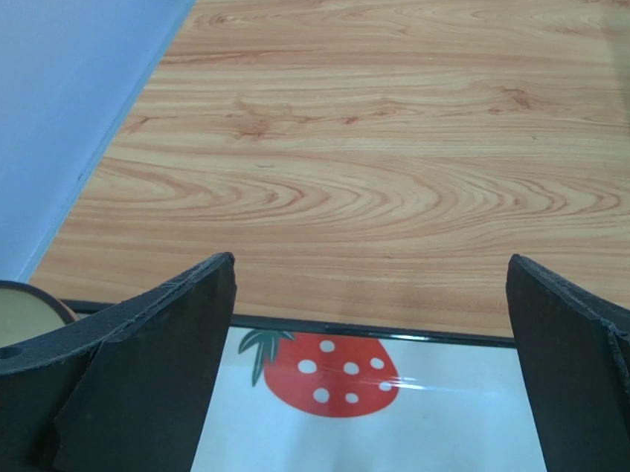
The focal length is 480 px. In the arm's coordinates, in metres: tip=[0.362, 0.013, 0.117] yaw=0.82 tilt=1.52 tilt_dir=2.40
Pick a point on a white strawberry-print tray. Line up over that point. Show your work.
White strawberry-print tray: pixel (360, 403)
Where the gripper would land: (399, 372)
Offset right in the image ≈ -0.018 m
Offset up in the image ≈ -0.013 m
Image right, in the arm's axes = (cos(yaw), sin(yaw)) = (cos(0.82), sin(0.82)) = (0.682, 0.731)
Image up, in the arm's axes = (-sin(yaw), cos(yaw)) = (-0.731, 0.682)
Move = offset right · image right + offset up · image up = -0.018 · (0.682, 0.731) + (-0.013) · (-0.731, 0.682) = (-0.003, -0.022) m
New position = tip + move = (0.362, 0.013) + (-0.003, -0.022) = (0.359, -0.009) m
Length of the move = √((-0.003)² + (-0.022)²) = 0.022 m
Lined up before moving (within 0.02 m)? 0.022 ≥ 0.02, so no
